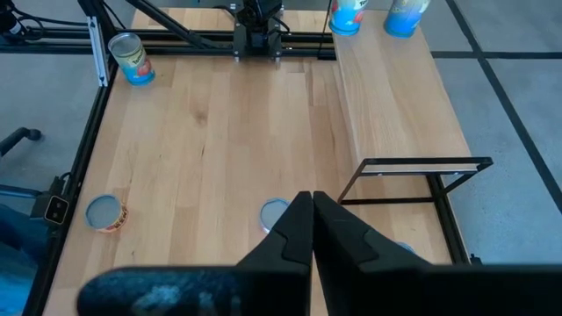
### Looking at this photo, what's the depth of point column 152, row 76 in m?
Depth: 0.69 metres.

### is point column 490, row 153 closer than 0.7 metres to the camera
no

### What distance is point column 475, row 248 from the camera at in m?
It's 1.37 metres away.

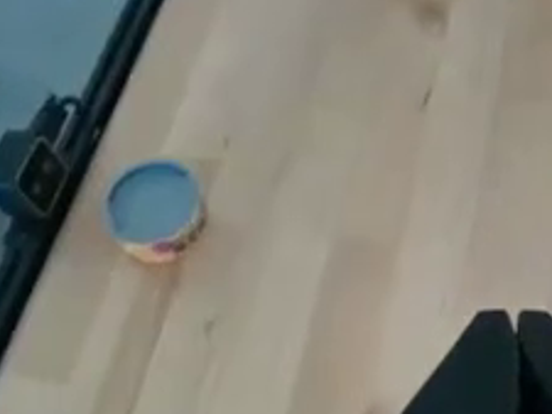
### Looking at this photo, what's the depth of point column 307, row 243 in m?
Depth: 0.56 metres.

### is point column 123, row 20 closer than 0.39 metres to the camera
no

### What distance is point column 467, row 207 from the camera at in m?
It's 0.55 metres away.

